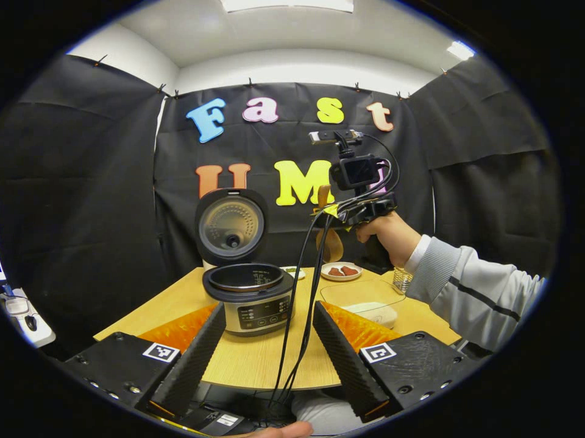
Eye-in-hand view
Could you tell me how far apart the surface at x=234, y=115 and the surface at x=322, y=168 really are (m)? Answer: 0.647 m
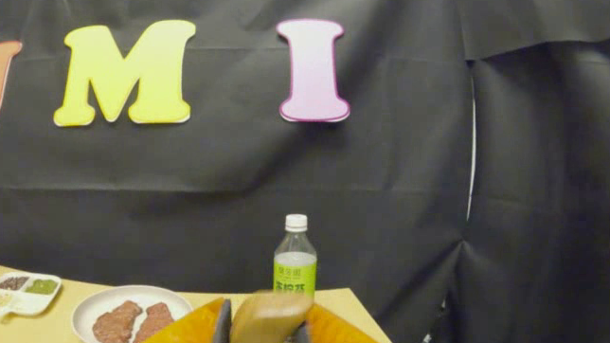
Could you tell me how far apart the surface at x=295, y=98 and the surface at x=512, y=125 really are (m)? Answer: 0.572 m
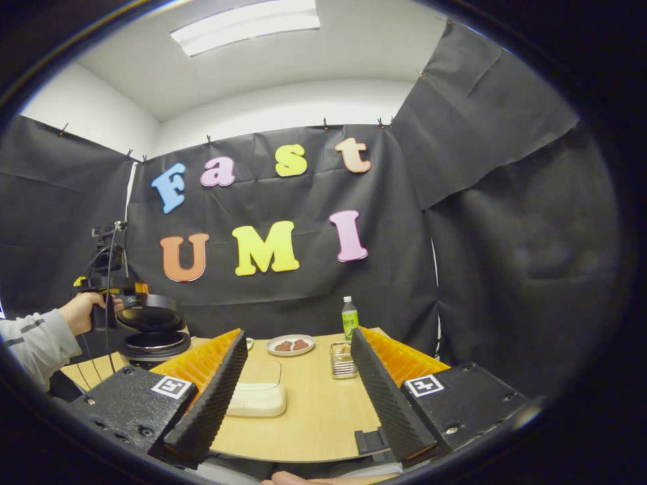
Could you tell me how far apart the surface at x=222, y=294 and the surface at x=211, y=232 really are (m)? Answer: 0.413 m
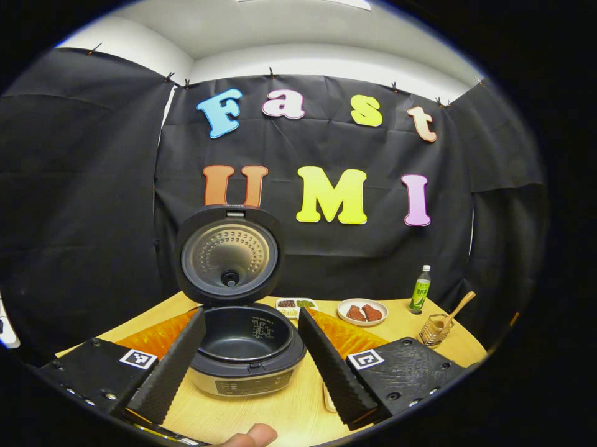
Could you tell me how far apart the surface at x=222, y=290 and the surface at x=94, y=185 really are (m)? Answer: 0.726 m
